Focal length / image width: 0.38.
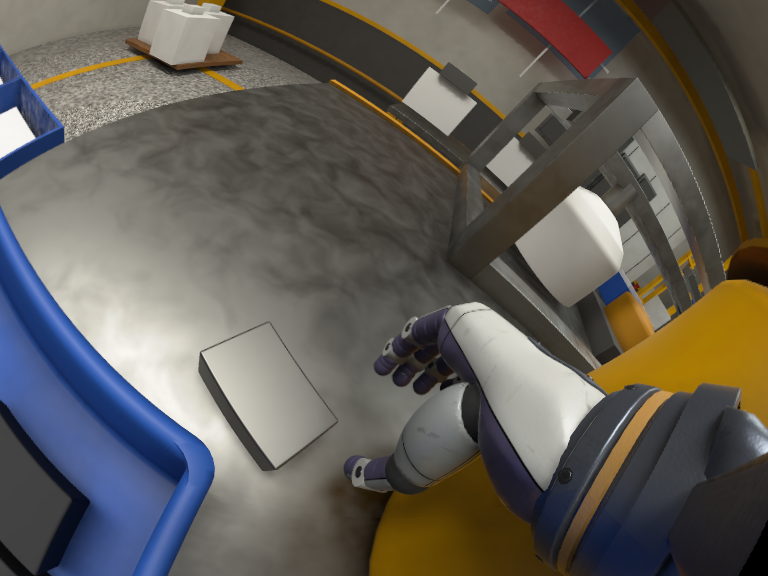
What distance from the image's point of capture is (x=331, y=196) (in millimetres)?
417

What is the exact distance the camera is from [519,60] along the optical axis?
3.116 metres

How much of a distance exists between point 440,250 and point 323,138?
0.318 metres

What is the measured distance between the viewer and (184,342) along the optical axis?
19.0 cm

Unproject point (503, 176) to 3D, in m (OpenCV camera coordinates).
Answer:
(0.984, -0.918, 2.159)

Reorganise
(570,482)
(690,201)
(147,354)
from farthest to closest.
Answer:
1. (690,201)
2. (147,354)
3. (570,482)

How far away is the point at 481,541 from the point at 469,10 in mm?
5162

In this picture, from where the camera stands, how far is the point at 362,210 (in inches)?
17.41

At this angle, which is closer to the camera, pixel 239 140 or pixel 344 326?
pixel 344 326

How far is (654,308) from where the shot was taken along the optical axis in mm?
3483

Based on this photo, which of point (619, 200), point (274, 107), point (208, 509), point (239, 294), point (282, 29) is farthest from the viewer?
point (282, 29)

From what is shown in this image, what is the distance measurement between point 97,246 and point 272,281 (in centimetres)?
18.2

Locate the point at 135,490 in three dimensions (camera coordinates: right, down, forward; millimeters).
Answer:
(-153, 125, 102)

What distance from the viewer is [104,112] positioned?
109.7 cm

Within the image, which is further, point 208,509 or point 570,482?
point 208,509

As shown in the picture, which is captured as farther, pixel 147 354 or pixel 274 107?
pixel 274 107

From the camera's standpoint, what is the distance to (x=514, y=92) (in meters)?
3.462

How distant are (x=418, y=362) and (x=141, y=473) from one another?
209 millimetres

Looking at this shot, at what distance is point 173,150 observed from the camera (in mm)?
282

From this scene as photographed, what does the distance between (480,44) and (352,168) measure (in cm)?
454.6

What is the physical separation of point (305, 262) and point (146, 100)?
8.186ft

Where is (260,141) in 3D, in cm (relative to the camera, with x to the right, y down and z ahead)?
(-19.6, -23.3, 39.7)

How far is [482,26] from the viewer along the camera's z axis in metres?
2.933
